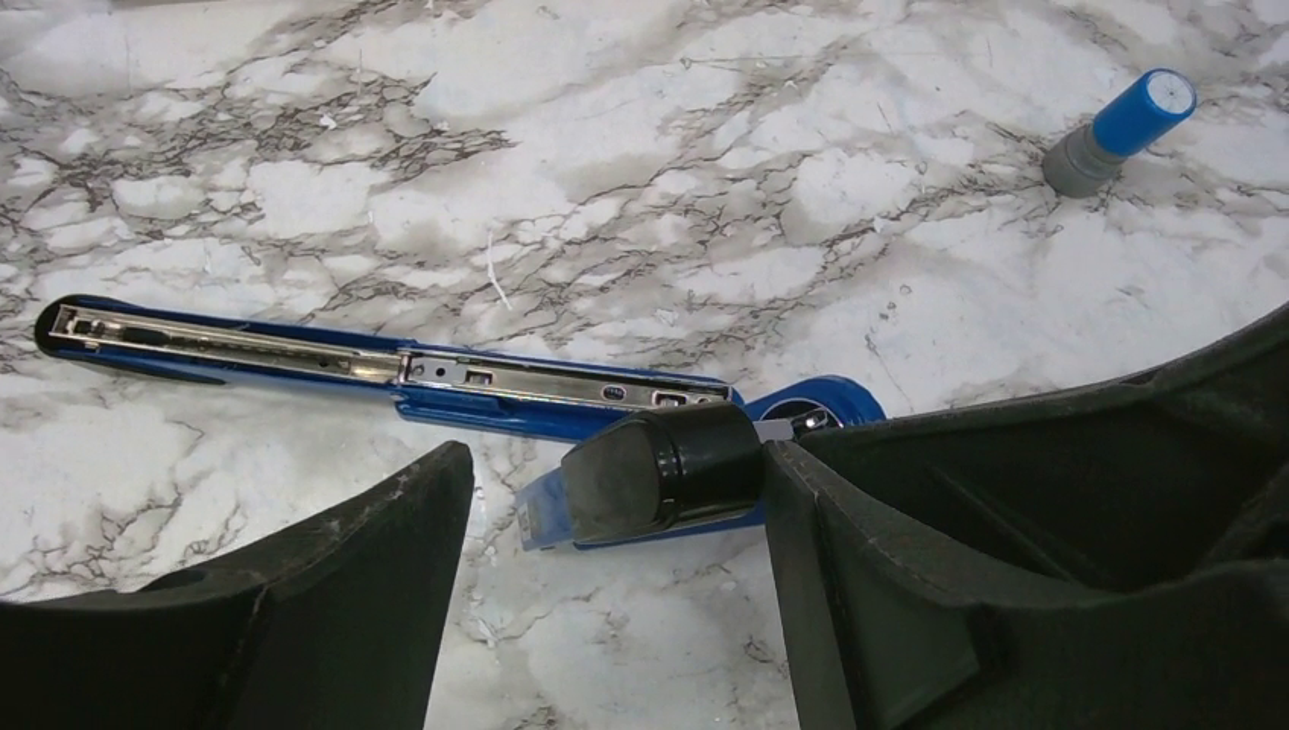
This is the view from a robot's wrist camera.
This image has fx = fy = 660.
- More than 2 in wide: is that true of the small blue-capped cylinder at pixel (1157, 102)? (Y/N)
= N
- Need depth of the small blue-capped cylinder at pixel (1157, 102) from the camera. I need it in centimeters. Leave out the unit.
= 29.2
